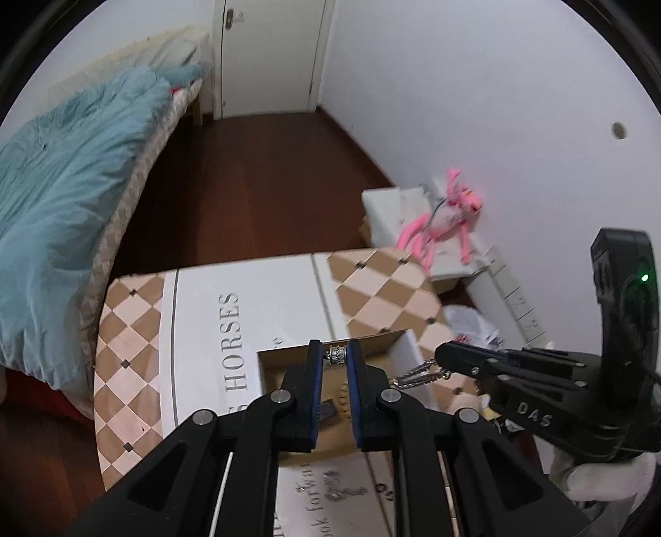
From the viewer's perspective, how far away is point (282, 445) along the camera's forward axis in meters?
0.063

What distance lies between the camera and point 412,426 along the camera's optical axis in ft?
0.200

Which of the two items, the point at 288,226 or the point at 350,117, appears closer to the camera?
the point at 288,226

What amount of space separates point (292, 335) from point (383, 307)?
0.474ft

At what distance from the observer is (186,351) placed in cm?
29.0

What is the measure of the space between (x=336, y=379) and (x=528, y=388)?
24.6cm

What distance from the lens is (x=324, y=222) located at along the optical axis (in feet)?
3.682

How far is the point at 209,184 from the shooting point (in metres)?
1.168

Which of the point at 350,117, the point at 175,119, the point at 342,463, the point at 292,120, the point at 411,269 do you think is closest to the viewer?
the point at 342,463

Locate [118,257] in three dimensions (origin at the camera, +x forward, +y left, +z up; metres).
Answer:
(0.818, 0.944, 0.102)

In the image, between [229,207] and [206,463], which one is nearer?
[206,463]

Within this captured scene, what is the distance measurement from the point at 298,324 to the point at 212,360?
12.9cm

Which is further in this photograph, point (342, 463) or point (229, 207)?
point (229, 207)

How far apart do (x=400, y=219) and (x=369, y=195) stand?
157 mm

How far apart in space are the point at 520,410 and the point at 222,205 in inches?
48.97

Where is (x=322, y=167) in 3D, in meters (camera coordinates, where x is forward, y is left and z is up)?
(1.395, 0.057, 0.666)

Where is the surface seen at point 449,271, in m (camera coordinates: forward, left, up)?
(0.797, -0.398, 0.031)

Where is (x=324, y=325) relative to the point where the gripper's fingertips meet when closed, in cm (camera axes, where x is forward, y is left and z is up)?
(21.9, 1.1, -2.7)

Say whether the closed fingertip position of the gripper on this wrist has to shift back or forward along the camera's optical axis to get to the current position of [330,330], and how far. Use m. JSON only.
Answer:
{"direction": "forward", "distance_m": 0.216}

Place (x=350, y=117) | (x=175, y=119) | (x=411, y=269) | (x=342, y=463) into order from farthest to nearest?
1. (x=350, y=117)
2. (x=175, y=119)
3. (x=411, y=269)
4. (x=342, y=463)

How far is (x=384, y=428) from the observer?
0.067 meters

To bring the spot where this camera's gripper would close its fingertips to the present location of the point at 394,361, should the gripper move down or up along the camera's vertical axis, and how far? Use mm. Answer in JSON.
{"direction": "down", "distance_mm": 72}

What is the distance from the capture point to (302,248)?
1.010 metres

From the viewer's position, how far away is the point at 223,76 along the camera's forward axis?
4.625 ft

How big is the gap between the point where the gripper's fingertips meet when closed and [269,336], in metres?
0.218

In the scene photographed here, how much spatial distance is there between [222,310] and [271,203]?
2.992ft

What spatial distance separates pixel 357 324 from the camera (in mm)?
359
